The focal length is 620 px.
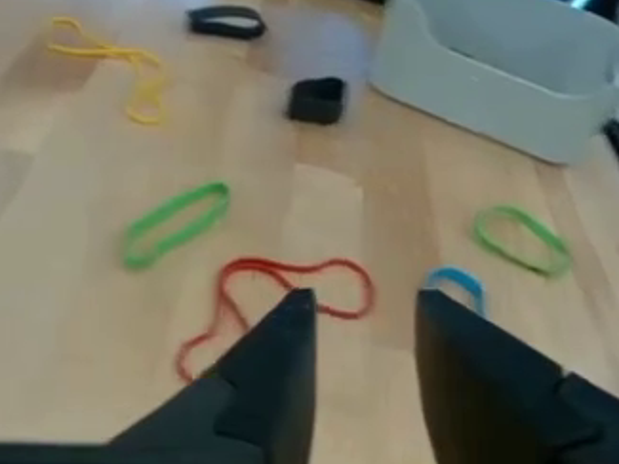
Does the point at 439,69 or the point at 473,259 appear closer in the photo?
the point at 473,259

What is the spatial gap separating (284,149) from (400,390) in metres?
0.178

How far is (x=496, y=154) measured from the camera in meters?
0.474

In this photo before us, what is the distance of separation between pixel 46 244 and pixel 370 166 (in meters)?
0.214

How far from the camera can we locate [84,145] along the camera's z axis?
1.138 ft

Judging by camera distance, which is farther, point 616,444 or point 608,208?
point 608,208

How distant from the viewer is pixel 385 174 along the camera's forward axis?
0.414m

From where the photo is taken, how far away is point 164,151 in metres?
0.363

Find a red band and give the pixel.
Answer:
(280, 290)

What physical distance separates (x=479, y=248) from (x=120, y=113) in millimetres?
237

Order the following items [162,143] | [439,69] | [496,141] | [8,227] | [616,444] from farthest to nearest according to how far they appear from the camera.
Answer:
[496,141]
[439,69]
[162,143]
[8,227]
[616,444]

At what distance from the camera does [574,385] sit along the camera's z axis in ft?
0.234

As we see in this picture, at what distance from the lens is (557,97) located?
448mm

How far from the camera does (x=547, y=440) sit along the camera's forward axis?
0.197 feet

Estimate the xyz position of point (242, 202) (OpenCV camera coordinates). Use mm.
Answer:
(-38, -17, 352)

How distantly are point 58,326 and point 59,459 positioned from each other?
24.7 centimetres

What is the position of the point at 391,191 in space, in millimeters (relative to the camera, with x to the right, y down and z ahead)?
(53, -27, 402)

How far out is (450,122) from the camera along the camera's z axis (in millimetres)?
489
